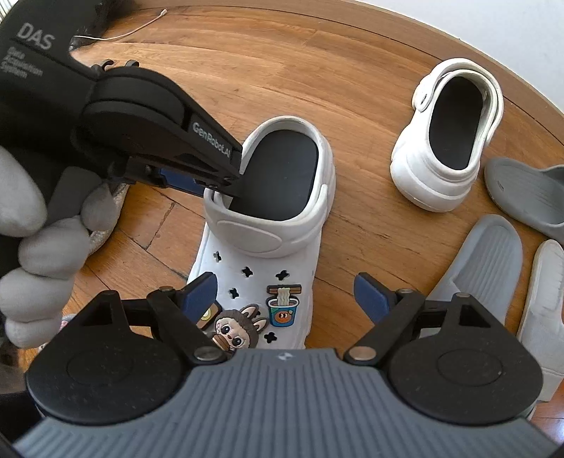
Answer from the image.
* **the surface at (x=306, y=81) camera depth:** 28.8 cm
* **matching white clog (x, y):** (x=448, y=140)
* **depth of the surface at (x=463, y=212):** 25.3 cm
